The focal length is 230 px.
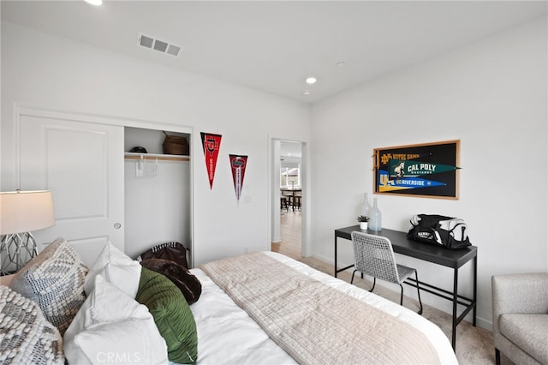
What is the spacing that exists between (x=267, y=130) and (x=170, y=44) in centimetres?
167

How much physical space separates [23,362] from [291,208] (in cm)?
973

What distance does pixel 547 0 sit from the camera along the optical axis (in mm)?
1736

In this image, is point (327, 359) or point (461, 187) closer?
point (327, 359)

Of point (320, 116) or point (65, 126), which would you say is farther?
point (320, 116)

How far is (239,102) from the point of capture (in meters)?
3.27

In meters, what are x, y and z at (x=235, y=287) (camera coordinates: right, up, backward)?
(-0.27, -0.72, -1.59)

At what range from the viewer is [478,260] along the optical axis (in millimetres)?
2246

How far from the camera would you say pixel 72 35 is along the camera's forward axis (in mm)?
2123

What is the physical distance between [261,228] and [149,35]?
104 inches

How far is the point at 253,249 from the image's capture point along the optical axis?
3430mm

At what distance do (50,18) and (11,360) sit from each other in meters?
2.49

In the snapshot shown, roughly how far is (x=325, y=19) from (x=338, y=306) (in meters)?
2.15

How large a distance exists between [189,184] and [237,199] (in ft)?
2.27

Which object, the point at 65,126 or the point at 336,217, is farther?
the point at 336,217

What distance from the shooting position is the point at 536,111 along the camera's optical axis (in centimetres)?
194

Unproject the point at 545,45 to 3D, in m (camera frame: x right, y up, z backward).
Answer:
(2.21, 1.11, -1.89)

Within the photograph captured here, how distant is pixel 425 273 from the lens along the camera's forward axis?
103 inches

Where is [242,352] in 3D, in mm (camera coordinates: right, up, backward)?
(-138, -753, -1029)

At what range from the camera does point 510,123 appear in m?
2.06

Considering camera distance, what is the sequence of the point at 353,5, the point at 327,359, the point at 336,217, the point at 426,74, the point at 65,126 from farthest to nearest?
the point at 336,217, the point at 426,74, the point at 65,126, the point at 353,5, the point at 327,359

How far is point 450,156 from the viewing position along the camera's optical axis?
241 cm

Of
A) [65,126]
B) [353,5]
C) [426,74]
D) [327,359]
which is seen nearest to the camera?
[327,359]
